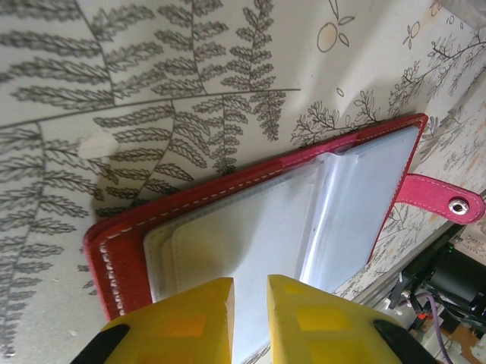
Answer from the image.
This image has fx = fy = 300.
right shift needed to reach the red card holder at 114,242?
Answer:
no
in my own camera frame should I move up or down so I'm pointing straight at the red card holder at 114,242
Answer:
up
